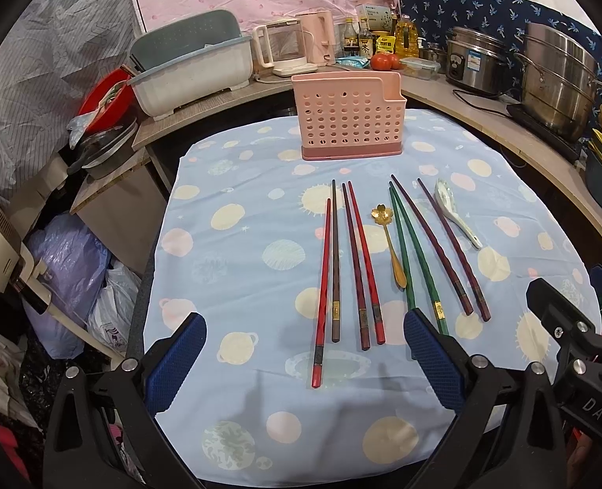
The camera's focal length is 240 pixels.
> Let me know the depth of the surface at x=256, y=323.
It's about 23.3 cm away.
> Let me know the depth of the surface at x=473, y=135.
It's about 45.4 cm away.
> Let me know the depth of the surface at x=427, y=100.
It's about 53.3 cm away.
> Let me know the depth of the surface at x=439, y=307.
It's about 20.9 cm away.
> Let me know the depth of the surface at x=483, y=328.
It's about 18.7 cm away.
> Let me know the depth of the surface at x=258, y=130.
It's about 53.5 cm away.
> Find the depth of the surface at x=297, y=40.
About 71.4 cm from the camera.
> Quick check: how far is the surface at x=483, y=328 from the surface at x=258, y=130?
~58.2 cm
